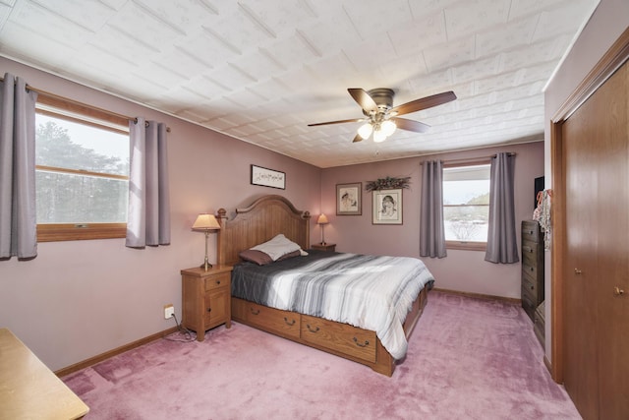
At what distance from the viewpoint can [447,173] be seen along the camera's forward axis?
4816mm

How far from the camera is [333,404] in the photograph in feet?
6.35

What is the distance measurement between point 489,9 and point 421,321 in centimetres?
324

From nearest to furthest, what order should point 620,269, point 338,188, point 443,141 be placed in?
point 620,269 → point 443,141 → point 338,188

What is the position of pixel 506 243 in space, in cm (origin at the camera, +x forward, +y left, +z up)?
(419, -299, -52)

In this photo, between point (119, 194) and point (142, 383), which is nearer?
point (142, 383)

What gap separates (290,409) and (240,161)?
318cm

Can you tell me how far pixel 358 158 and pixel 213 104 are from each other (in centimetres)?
307

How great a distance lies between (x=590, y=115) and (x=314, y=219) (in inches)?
182

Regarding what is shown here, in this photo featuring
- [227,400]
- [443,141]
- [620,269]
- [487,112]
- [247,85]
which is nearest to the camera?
[620,269]

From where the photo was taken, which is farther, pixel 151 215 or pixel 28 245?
pixel 151 215

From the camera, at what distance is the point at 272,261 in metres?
3.74

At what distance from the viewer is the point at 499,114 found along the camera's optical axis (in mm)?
3076

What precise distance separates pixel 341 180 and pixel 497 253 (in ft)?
10.2

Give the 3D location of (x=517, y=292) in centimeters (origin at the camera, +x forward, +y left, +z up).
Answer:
(421, -317, -129)

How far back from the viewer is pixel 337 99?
2688mm

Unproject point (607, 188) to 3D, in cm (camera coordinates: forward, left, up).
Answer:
(146, -159, 12)

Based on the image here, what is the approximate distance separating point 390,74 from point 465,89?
0.81m

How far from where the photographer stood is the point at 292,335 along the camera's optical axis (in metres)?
2.87

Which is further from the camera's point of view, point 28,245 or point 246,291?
point 246,291

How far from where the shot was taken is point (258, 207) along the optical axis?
424cm

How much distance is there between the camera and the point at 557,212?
2127 millimetres

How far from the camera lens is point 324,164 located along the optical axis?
5816 mm
